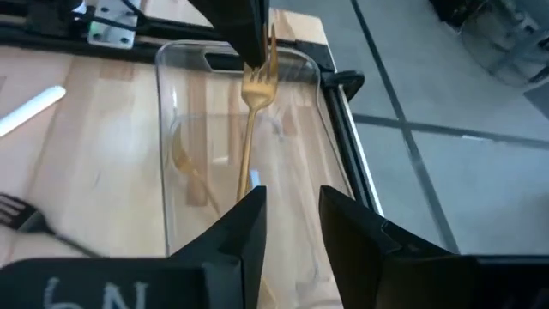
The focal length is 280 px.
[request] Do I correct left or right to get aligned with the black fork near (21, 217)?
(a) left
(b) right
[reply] a
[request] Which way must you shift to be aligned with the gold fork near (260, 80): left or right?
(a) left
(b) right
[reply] a
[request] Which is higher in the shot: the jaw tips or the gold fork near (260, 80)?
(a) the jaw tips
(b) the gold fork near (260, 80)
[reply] b
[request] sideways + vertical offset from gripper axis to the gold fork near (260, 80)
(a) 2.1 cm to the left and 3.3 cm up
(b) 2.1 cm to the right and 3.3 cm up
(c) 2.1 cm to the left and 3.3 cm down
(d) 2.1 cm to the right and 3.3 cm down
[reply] a
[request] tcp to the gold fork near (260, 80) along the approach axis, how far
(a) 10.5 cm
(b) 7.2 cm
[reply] a
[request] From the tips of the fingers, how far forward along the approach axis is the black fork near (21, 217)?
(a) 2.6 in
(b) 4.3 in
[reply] b
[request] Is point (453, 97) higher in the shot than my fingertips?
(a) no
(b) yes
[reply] b
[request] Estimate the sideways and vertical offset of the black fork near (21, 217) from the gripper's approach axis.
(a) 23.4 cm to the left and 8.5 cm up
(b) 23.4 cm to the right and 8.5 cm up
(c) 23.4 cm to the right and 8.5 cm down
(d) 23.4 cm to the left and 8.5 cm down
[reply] d
